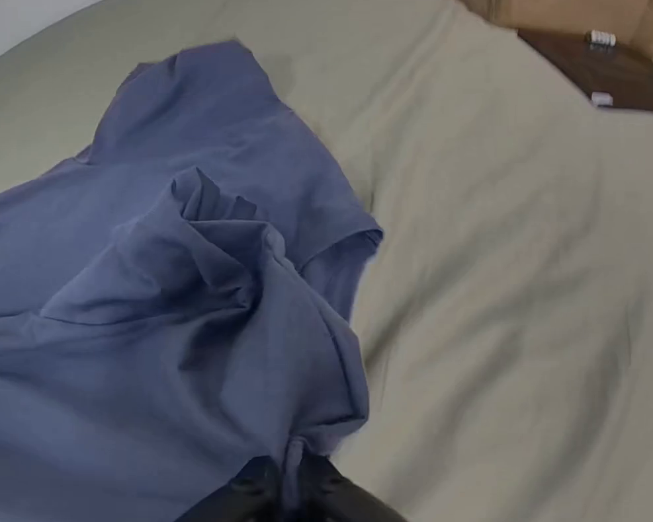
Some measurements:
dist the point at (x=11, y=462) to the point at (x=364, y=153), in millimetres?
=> Looks like 329 millimetres.
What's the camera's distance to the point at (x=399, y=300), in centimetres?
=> Somewhere near 21.2 centimetres.
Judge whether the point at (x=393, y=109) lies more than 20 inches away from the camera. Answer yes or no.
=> no
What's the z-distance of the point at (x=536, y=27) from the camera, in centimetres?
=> Close to 40.0 centimetres.
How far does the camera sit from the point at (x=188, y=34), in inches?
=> Estimated at 17.1 inches.
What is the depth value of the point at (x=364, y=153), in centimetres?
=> Roughly 27.4 centimetres.
